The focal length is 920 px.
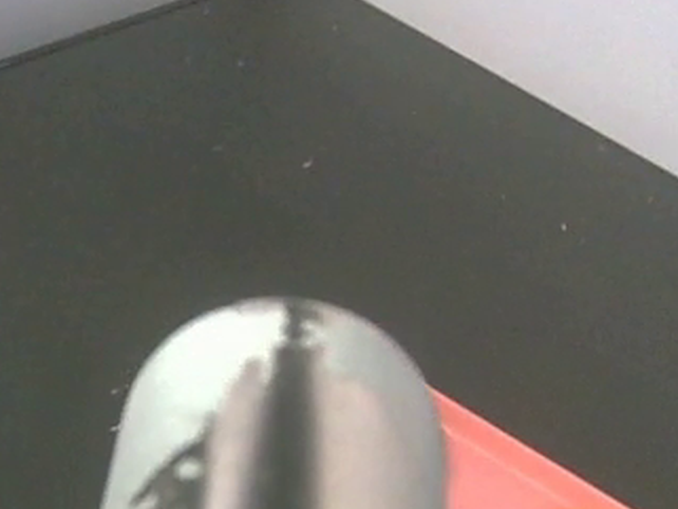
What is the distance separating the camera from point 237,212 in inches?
20.22

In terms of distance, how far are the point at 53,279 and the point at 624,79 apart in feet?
1.34

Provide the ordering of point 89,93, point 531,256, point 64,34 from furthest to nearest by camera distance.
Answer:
point 64,34 → point 89,93 → point 531,256

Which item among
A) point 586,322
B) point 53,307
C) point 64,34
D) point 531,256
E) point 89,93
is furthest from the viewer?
point 64,34

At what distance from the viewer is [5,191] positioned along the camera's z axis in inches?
19.42

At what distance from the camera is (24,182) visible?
1.642ft

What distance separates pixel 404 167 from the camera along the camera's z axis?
1.888 ft

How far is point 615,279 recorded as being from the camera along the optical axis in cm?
52.7

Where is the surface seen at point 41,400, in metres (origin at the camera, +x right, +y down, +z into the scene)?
(-0.132, 0.064, 0.390)

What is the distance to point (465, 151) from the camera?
1.971ft

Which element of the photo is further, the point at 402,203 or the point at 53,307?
the point at 402,203

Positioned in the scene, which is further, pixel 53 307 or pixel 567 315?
pixel 567 315

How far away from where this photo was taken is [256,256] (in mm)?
487

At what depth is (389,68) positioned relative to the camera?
664 millimetres

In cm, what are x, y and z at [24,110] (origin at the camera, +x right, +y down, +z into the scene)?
(-19.4, -8.9, 55.2)

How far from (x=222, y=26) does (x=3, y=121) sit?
0.638 feet

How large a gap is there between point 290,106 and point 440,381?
9.37 inches

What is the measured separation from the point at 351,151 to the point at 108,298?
200mm

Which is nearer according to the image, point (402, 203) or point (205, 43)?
point (402, 203)

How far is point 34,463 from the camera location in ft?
1.20

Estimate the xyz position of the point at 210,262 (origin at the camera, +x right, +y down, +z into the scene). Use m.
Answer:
(-0.068, 0.005, 0.477)

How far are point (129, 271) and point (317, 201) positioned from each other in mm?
124

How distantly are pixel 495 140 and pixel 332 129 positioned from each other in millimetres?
107
